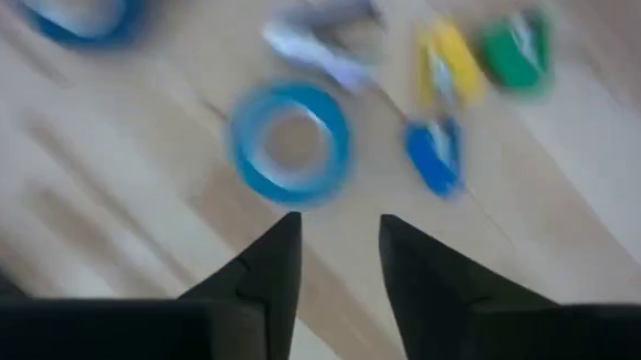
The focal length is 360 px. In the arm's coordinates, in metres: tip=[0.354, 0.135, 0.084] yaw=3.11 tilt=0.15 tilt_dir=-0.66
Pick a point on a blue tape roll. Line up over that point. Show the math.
Blue tape roll: pixel (287, 144)
Where the gripper would land: (348, 162)
Gap right in the image ~ -0.034 m
Gap up in the image ~ 0.005 m
Image right, in the arm's axes = (cos(yaw), sin(yaw)) = (cos(3.11), sin(3.11)) = (-1.000, 0.032)
Image up, in the arm's axes = (-sin(yaw), cos(yaw)) = (-0.032, -1.000)
Move = gap right * image right + gap up * image up = -0.034 * (-1.000, 0.032) + 0.005 * (-0.032, -1.000) = (0.034, -0.006) m
Goal = tip + move = (0.354, 0.135) + (0.034, -0.006) = (0.388, 0.129) m
Distance to move = sqrt(0.034**2 + (-0.006)**2) = 0.035 m
Lined up to begin with (within 0.02 m)? 0.035 >= 0.02, so no
